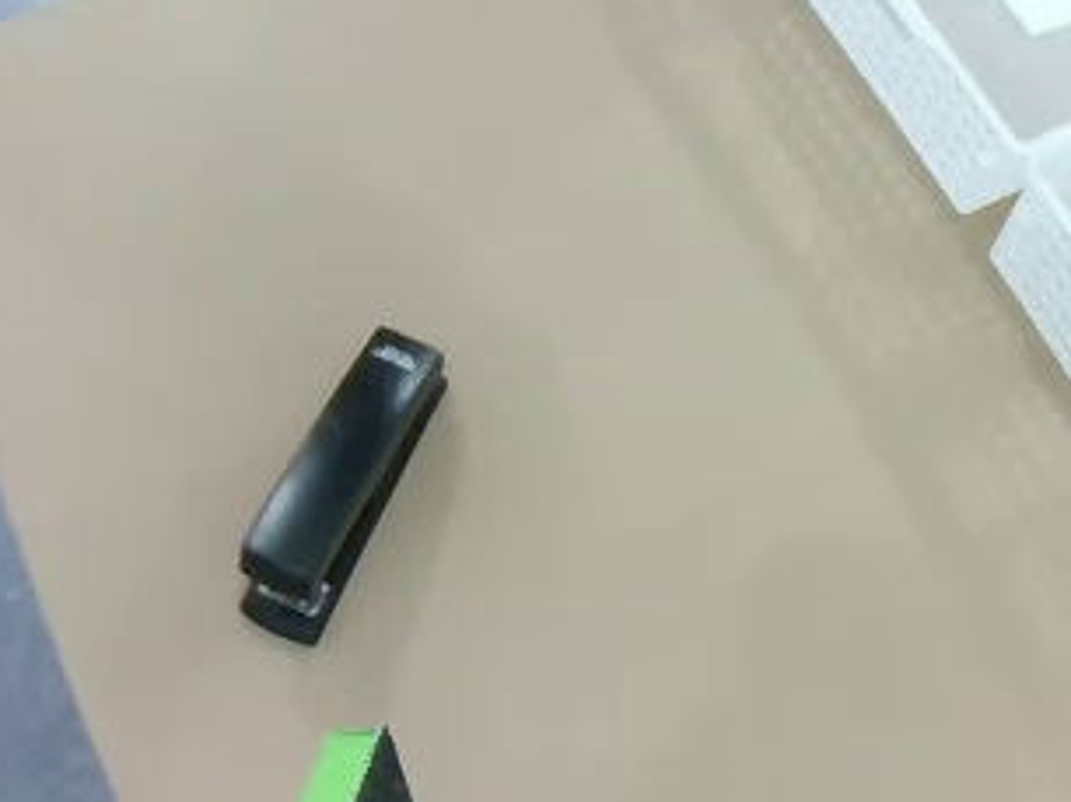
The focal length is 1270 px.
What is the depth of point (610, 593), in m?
0.488
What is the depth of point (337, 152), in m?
0.546
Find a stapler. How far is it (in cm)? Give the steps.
Position in the image: (348, 488)
Edges: (263, 624), (408, 340)
Apparent size = sqrt((408 - 263)**2 + (624 - 340)**2) = 319 px
Physical size ~ 11.8 cm
Depth = focal length * physical size / apparent size = 1270 * 11.8 / 319 = 47.0 cm
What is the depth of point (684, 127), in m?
0.579
